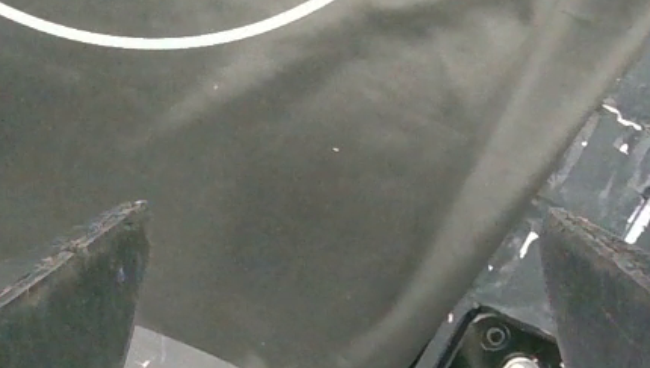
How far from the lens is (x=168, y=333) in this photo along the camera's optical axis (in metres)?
0.318

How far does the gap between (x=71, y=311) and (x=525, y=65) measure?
0.779 ft

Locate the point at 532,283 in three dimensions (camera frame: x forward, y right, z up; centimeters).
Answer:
(32.2, 10.3, -4.9)

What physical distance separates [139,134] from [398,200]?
121mm

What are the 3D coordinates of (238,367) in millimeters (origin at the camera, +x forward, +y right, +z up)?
(323, -41, -88)

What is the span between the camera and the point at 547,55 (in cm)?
29.2

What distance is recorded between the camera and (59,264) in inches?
4.26

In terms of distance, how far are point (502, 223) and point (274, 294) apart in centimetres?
11.4

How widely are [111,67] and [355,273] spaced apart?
14.5 cm

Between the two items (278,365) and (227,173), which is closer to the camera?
(227,173)

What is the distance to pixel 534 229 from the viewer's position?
0.316 m

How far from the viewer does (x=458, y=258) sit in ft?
1.031

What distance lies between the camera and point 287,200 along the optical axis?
11.98 inches

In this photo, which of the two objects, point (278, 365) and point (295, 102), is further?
point (278, 365)

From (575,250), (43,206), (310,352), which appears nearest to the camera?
(575,250)

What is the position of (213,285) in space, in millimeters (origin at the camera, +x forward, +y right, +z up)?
(313, -52, -47)

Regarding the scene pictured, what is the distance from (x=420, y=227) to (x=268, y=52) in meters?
0.108

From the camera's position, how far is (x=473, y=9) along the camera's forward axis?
0.937ft

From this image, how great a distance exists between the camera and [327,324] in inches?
12.57

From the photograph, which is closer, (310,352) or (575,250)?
(575,250)

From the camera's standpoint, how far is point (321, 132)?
297 millimetres

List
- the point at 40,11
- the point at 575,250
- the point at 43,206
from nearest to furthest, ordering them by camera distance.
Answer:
the point at 575,250, the point at 40,11, the point at 43,206

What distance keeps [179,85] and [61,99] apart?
5.2 cm
